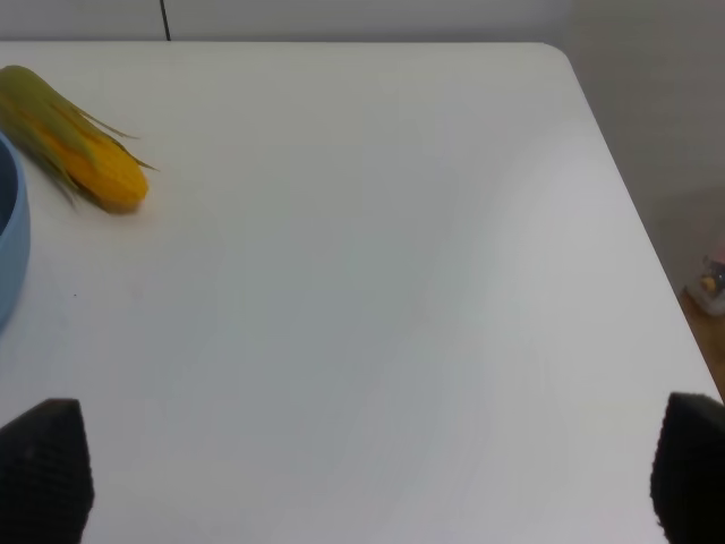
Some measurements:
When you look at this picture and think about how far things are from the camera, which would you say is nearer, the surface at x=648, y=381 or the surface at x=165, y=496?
surface at x=165, y=496
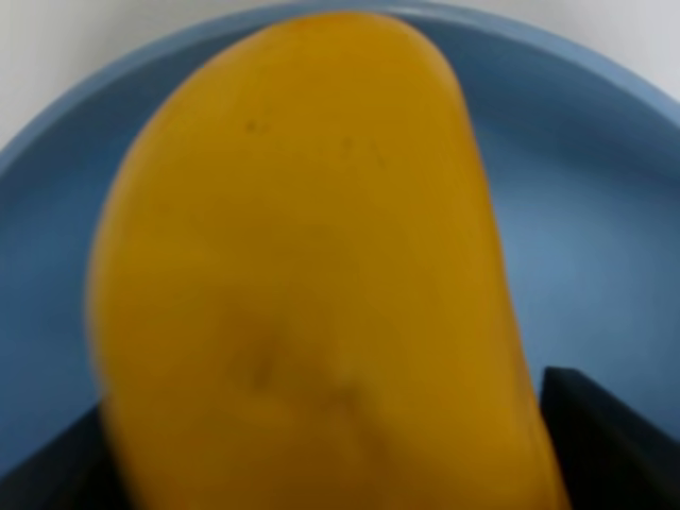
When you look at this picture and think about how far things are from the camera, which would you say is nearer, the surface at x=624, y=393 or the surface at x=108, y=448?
surface at x=108, y=448
